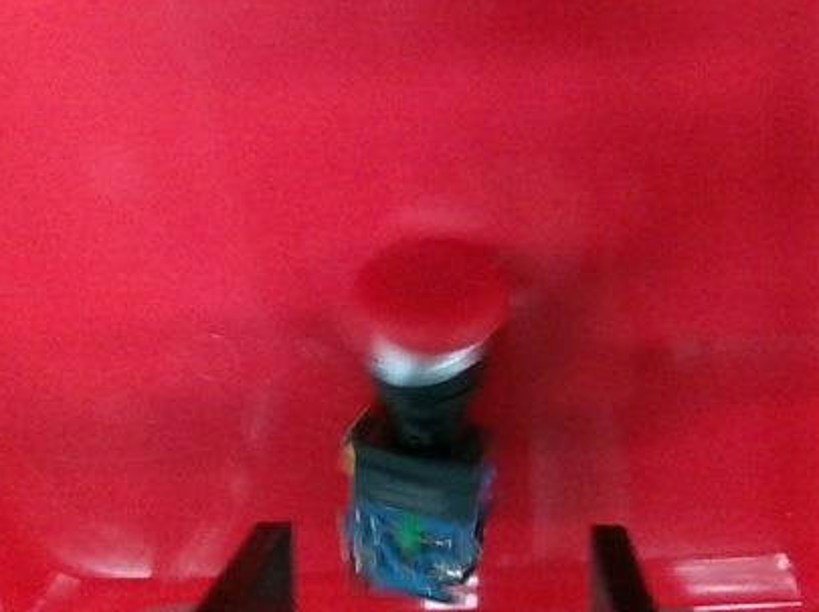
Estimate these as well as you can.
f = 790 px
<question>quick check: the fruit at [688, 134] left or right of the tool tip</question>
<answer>not in frame</answer>
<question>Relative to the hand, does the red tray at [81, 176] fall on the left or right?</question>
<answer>left</answer>
